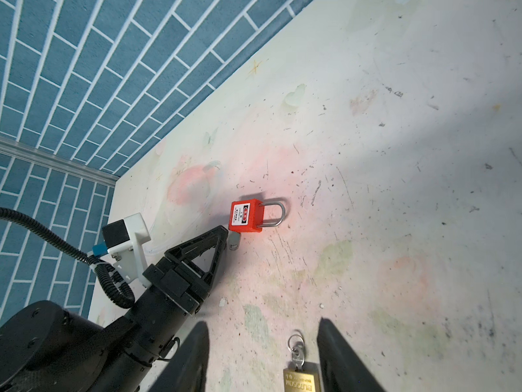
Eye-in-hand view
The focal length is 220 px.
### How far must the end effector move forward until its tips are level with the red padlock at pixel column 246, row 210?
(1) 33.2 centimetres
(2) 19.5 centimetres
2

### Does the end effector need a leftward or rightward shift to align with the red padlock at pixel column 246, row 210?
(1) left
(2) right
1

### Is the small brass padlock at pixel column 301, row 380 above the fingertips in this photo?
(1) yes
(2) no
2

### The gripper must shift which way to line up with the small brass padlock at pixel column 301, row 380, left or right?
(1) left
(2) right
2

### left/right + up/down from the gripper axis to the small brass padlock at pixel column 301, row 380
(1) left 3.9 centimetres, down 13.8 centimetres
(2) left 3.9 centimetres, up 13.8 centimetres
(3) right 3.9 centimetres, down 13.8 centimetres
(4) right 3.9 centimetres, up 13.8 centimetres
3

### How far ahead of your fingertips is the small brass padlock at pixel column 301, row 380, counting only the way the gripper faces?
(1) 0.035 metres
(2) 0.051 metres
2

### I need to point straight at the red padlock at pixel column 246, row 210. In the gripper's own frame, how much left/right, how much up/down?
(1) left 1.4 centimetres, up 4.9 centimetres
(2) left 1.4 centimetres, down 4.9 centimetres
2

